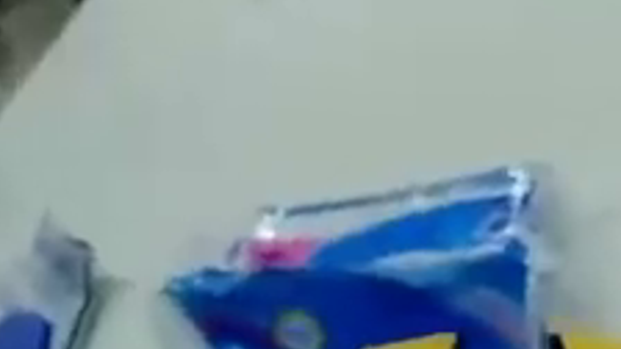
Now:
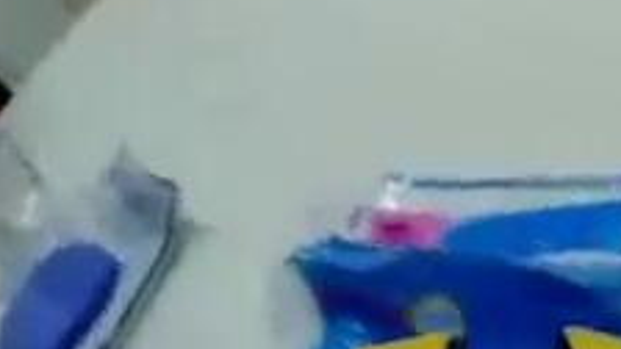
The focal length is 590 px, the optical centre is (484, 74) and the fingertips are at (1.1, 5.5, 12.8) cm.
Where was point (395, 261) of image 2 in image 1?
[246, 282]
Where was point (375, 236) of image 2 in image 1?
[252, 265]
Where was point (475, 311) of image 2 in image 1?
[332, 322]
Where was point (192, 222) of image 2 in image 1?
[110, 279]
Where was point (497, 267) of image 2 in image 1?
[350, 278]
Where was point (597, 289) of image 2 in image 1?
[434, 288]
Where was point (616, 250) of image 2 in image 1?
[453, 248]
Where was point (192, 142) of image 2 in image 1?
[109, 201]
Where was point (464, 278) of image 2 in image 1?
[321, 292]
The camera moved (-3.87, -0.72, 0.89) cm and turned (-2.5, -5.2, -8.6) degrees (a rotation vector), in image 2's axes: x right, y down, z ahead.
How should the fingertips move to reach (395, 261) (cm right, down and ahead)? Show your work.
Match in image 1: (246, 282)
Lens distortion: too large to triangulate
Depth ≈ 16.4 cm
Right of the camera ≈ -2.6 cm
Down from the camera ≈ 5.4 cm
Offset = (right, down, depth) − fingertips = (-2.6, 5.4, 16.4) − (1.1, 5.5, 12.8) = (-3.7, -0.1, 3.6) cm
Between the fingers? no
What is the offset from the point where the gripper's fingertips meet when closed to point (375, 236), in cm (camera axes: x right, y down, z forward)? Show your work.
Match in image 1: (252, 265)
Lens distortion: too large to triangulate
Depth ≈ 20.8 cm
Right of the camera ≈ -4.0 cm
Down from the camera ≈ 6.0 cm
Offset = (right, down, depth) − fingertips = (-4.0, 6.0, 20.8) − (1.1, 5.5, 12.8) = (-5.1, 0.5, 8.0) cm
Between the fingers? no
